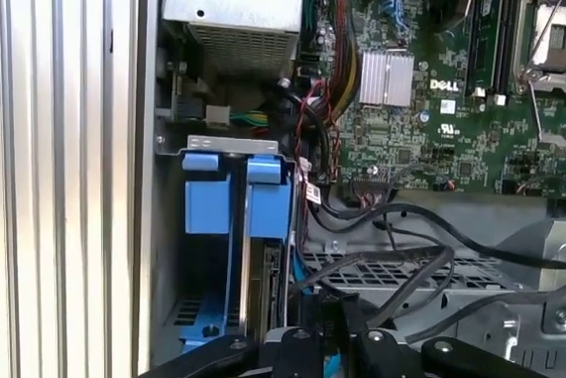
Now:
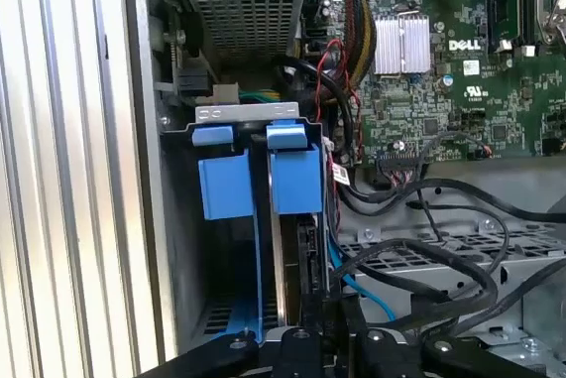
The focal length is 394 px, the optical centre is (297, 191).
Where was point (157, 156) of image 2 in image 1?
[150, 177]
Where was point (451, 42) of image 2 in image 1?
[432, 81]
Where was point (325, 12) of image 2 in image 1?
[320, 40]
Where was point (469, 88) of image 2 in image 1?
[443, 125]
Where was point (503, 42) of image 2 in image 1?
[477, 89]
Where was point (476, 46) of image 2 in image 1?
[454, 87]
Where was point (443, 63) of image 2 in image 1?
[423, 99]
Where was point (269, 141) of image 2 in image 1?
[248, 174]
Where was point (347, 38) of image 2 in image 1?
[334, 76]
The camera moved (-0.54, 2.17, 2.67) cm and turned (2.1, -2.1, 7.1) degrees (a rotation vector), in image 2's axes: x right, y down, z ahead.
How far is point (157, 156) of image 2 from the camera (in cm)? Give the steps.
Match in image 1: (150, 177)
Lens distortion: small
With the camera's turn undone = (150, 177) rotated by (-2.1, 2.1, -7.1) degrees = (166, 209)
Parallax in y = 209 - 156 = 53 px
Pixels from centre = 209 - 191 = 18 px
Depth = (focal length · move down - pixels from centre · move ahead) / parallax = (394 · 2.17 - 18 · 2.67) / 53 = (854.98 - 48.06) / 53 = 806.92 / 53 = 15.2 cm
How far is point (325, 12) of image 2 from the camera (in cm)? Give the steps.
Match in image 1: (320, 40)
Lens distortion: small
With the camera's turn undone = (320, 40) rotated by (-2.1, 2.1, -7.1) degrees = (316, 53)
Parallax in y = 53 - 12 = 41 px
Pixels from centre = 53 - 191 = -138 px
Depth = (focal length · move down - pixels from centre · move ahead) / parallax = (394 · 2.17 - (-138) · 2.67) / 41 = (854.98 - (-368.46)) / 41 = 1223.44 / 41 = 29.8 cm
